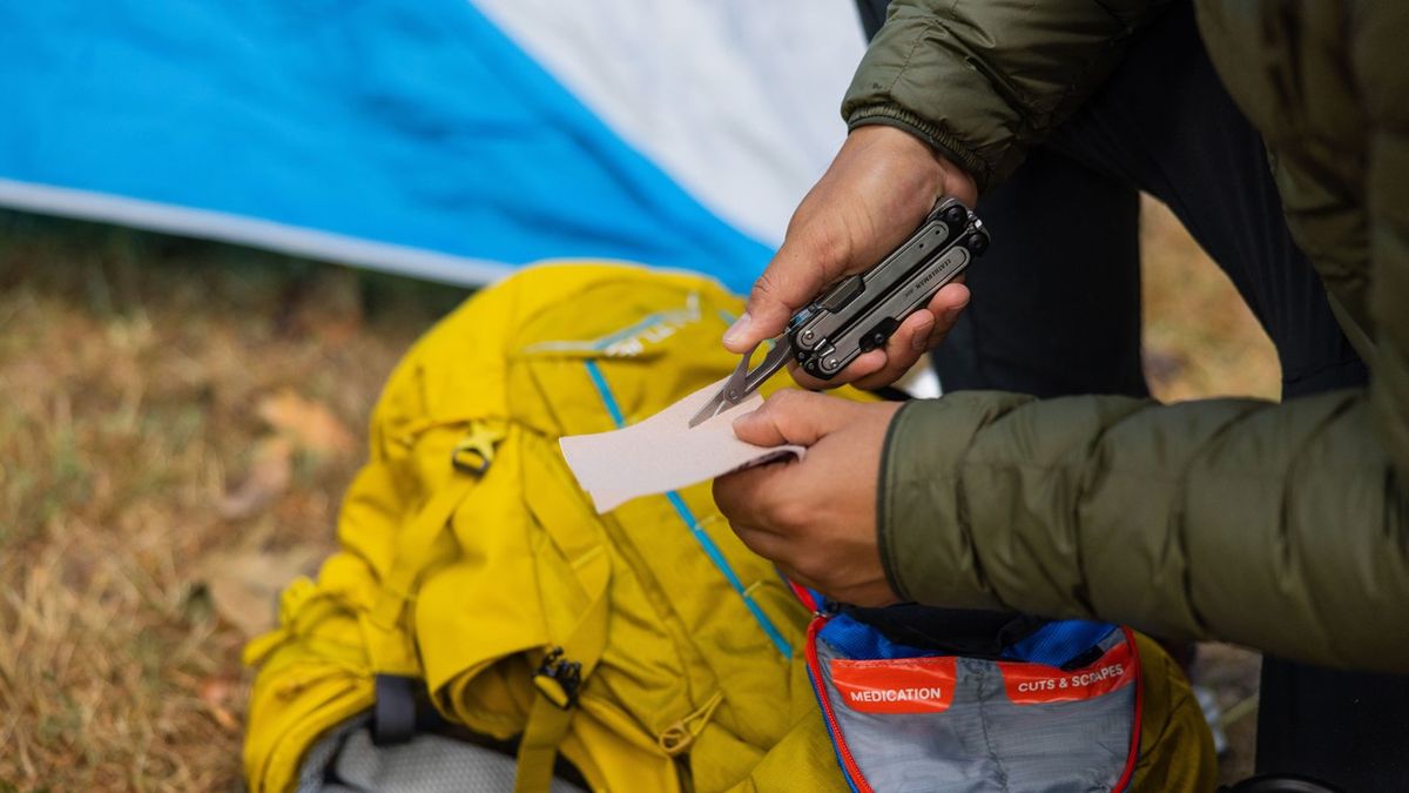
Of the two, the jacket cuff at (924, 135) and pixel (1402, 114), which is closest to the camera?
pixel (1402, 114)

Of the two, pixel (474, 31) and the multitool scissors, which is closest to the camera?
multitool scissors

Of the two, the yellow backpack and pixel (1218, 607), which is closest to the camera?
pixel (1218, 607)

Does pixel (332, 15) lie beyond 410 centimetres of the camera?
No

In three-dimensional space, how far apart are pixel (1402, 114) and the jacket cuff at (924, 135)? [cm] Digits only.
31.9

